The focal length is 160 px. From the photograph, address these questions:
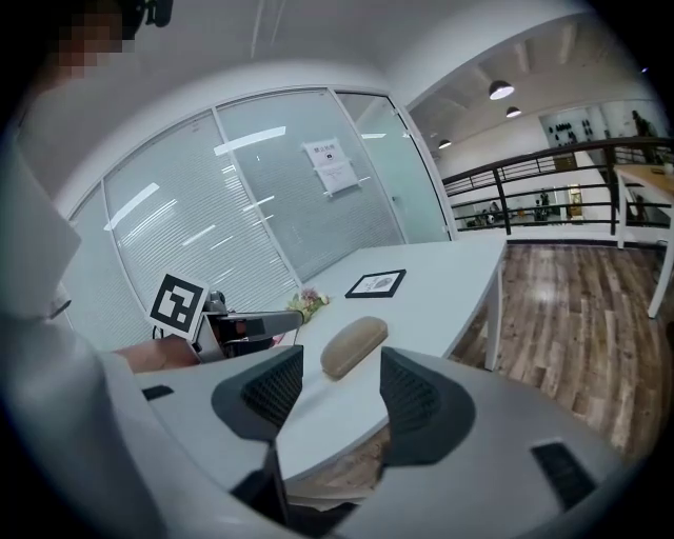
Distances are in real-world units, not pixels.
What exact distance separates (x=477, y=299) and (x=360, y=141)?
5.289 ft

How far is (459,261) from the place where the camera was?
0.445m

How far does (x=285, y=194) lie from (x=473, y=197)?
451.6 centimetres

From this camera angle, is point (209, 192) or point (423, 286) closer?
point (423, 286)

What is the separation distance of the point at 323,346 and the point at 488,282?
45.7 cm

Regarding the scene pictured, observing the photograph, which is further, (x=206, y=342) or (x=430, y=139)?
(x=430, y=139)

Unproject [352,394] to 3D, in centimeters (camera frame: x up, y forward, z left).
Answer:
(-22.3, 24.5, -2.2)

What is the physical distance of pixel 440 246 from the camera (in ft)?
1.994

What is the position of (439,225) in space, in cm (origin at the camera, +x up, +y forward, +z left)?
(58.8, 184.4, -130.2)

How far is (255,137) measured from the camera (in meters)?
0.898

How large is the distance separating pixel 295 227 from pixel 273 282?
1.363 ft

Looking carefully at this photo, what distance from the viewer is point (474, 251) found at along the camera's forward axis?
1.466ft

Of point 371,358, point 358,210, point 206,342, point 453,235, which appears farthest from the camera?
point 453,235

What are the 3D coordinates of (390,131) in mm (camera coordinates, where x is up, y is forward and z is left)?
(1625, 1453, -582)

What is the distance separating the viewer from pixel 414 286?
18.09 inches

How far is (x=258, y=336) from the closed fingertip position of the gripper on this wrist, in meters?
0.108

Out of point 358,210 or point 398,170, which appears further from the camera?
point 398,170

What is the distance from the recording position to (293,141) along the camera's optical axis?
3.336ft

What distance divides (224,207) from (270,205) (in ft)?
1.008

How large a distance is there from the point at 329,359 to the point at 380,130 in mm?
2105

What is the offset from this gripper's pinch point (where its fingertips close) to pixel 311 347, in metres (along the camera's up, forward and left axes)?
(-0.168, 0.319, 0.075)

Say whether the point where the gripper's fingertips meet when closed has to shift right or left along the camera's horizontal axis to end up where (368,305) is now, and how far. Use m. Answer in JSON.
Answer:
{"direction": "right", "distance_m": 0.096}

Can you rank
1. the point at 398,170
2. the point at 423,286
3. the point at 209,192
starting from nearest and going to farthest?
the point at 423,286
the point at 209,192
the point at 398,170

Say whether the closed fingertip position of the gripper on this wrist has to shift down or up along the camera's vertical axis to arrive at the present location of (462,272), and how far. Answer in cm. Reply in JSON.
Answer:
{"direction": "up", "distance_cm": 4.9}

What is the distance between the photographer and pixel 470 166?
3582 millimetres

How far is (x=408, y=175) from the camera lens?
1567mm

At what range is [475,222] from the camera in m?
2.655
